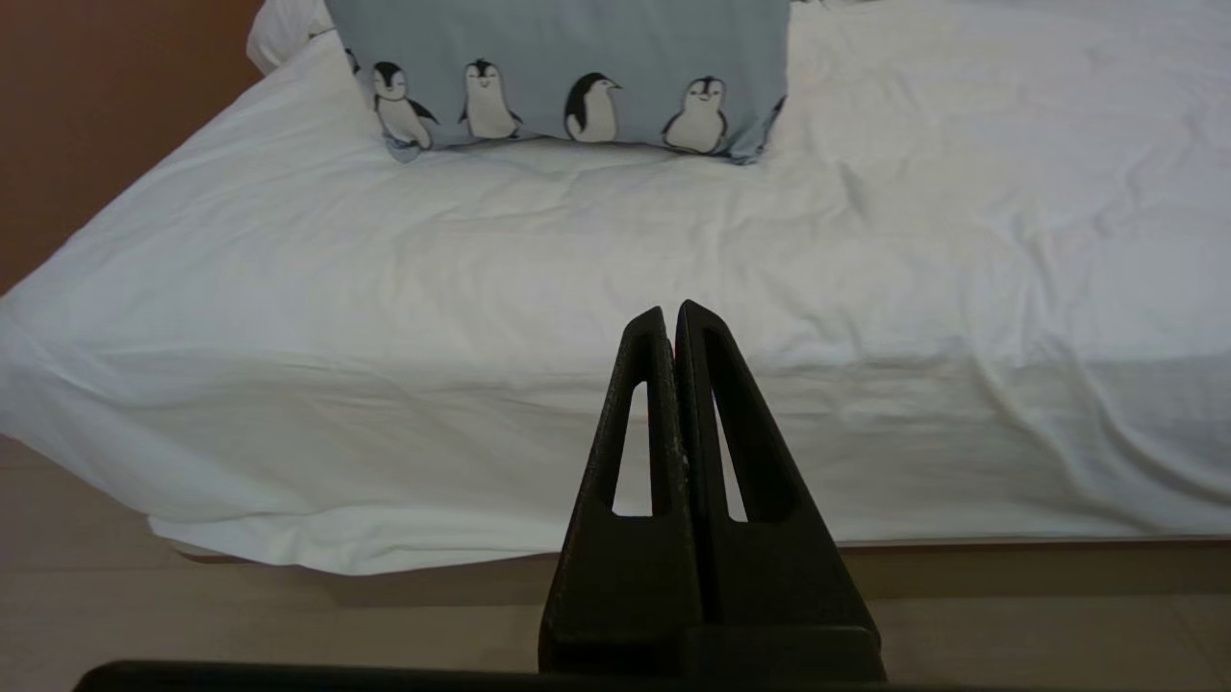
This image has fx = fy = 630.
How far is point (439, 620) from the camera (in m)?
0.910
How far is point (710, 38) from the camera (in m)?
0.604
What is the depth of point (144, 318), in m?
0.568
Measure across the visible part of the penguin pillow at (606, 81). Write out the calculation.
Physical span ≈ 47.9 cm
Edge pixels: (358, 81), (786, 81)
Span in pixels = 786 - 358 = 428 px
